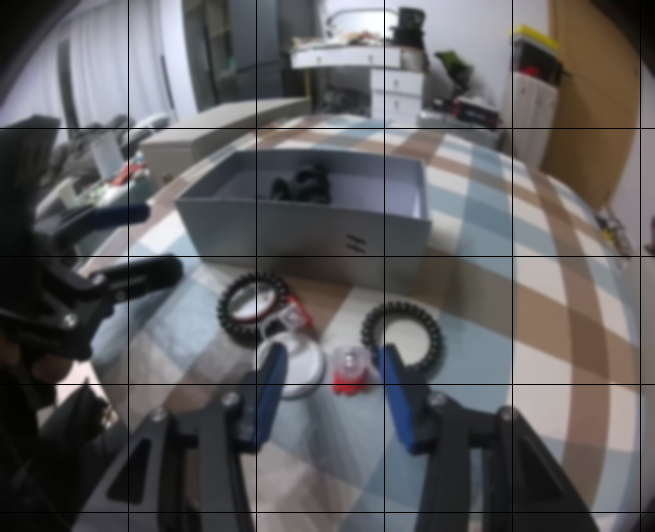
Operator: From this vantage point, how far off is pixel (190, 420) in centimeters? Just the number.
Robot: 6.6
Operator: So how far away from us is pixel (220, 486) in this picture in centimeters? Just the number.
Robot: 4.1
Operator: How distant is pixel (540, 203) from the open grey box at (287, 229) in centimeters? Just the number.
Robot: 38.5
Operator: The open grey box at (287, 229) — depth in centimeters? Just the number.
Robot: 15.7
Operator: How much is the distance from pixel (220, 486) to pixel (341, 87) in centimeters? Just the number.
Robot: 242.6
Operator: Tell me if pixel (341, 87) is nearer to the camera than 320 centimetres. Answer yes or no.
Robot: yes
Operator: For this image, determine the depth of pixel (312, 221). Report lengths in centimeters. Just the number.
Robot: 14.8
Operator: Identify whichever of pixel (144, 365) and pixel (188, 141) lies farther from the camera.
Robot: pixel (188, 141)
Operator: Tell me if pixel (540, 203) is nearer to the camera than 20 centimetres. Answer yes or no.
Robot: no
